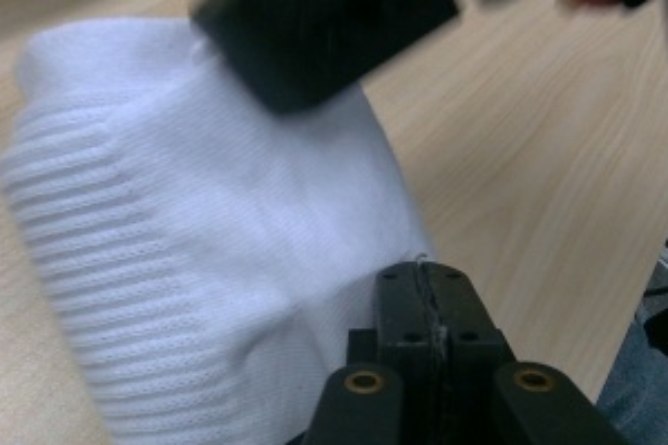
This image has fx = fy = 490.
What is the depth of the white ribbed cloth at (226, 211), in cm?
8.8
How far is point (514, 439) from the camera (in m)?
0.061
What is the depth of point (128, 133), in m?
0.069
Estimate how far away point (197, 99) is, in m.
0.079
